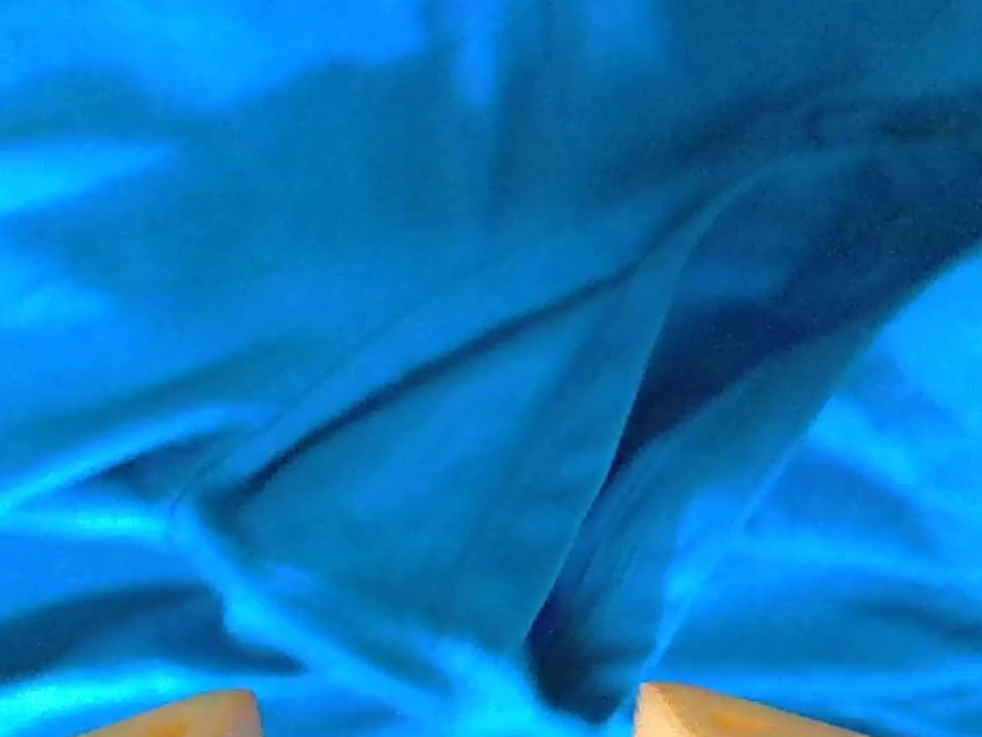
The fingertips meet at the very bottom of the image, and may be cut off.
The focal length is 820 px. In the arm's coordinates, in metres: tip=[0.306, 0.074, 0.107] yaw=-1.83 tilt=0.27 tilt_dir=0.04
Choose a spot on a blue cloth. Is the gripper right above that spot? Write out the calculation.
Blue cloth: pixel (435, 333)
Spot straight below the gripper: (471, 537)
Error right in the image: about -0.008 m
Error up in the image: about 0.038 m
Image right, in the arm's axes = (cos(yaw), sin(yaw)) = (cos(-1.83), sin(-1.83)) = (-0.256, -0.967)
Image up, in the arm's axes = (-sin(yaw), cos(yaw)) = (0.967, -0.256)
Move = error right * image right + error up * image up = -0.008 * (-0.256, -0.967) + 0.038 * (0.967, -0.256) = (0.039, -0.002) m
New position = tip + move = (0.306, 0.074) + (0.039, -0.002) = (0.345, 0.072) m
Length of the move = sqrt(0.039^2 + (-0.002)^2) = 0.039 m
Lined up (within 0.02 m)? 0.039 >= 0.02, so no
